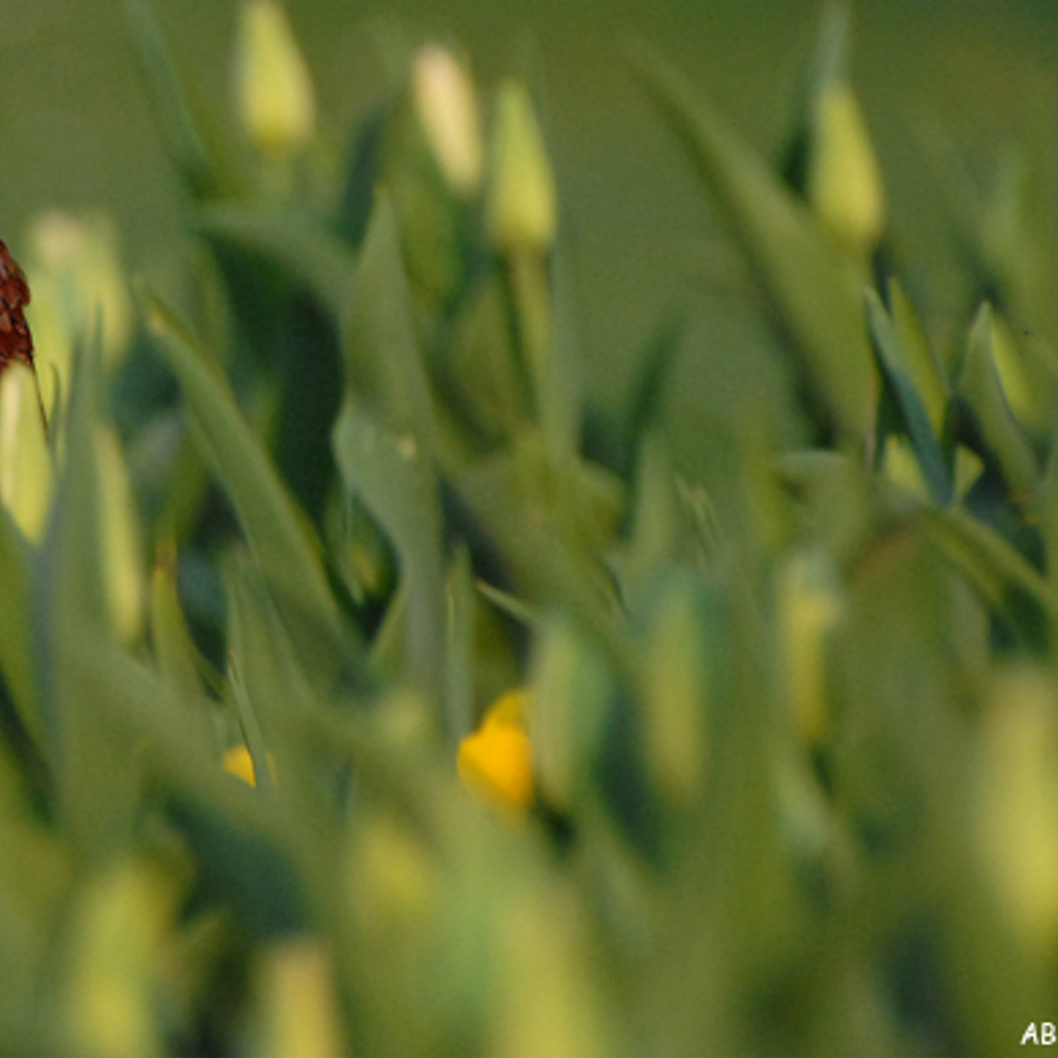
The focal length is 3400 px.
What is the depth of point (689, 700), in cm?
67.9
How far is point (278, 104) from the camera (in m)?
1.062
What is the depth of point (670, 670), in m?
0.679
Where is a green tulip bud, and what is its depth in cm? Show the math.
Position in the image: (1034, 817)
Endpoints: (1015, 673), (1053, 958)
Span in the image = sqrt((1053 - 1015)**2 + (958 - 673)**2) = 288 px
Real span ~ 5.3 cm
Distance = focal length * real span / span in the image = 3400 * 5.3 / 288 = 62.6 cm
